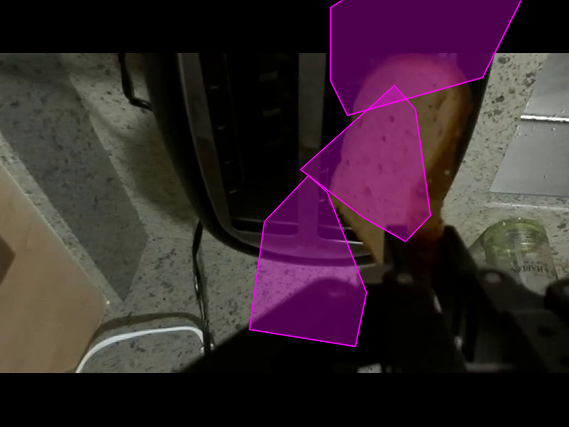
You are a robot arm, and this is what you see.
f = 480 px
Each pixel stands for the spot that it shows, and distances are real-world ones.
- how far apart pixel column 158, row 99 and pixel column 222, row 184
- 6cm.
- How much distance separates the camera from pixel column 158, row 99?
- 23cm.
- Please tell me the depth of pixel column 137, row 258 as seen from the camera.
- 69cm.
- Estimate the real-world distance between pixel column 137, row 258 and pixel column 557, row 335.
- 65cm.
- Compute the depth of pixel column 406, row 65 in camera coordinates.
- 16cm.
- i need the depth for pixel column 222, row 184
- 28cm.
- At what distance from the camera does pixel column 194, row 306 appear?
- 65cm.
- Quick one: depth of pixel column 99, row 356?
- 61cm.
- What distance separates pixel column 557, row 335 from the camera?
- 9cm.
